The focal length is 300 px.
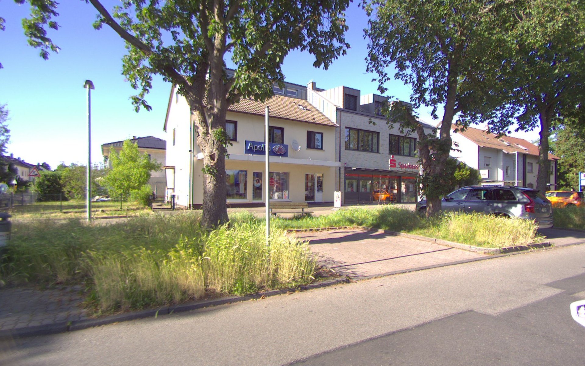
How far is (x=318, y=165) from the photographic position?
23304mm

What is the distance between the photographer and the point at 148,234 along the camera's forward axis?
606cm

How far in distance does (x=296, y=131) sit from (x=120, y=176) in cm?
1532

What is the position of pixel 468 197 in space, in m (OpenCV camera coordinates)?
(6.82, 0.46, 11.78)

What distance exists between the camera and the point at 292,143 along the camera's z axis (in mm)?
21564

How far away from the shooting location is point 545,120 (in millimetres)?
17047

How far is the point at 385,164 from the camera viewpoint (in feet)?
90.2

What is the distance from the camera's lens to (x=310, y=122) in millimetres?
22880

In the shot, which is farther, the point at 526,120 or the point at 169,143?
the point at 169,143

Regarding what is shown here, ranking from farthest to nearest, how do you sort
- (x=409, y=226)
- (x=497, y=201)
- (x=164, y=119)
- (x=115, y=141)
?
(x=115, y=141) > (x=164, y=119) > (x=497, y=201) > (x=409, y=226)

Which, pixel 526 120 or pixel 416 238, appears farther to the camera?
pixel 526 120

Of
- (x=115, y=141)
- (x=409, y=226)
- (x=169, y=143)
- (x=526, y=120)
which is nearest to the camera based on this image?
(x=409, y=226)

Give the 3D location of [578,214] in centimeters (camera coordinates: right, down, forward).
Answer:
(1254, 123, 1325)

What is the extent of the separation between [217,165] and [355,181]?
19.8 metres

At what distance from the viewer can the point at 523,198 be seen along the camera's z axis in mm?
9973

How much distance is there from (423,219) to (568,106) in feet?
41.3

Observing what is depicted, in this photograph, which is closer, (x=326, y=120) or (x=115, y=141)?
(x=326, y=120)

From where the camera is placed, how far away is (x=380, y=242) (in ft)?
27.8

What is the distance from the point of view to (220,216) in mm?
7085

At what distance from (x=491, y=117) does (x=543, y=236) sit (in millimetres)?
7931

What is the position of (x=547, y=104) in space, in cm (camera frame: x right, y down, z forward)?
(1265, -388, 1499)

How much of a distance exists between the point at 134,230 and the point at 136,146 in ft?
109

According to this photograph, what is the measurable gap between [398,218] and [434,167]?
2.14 m
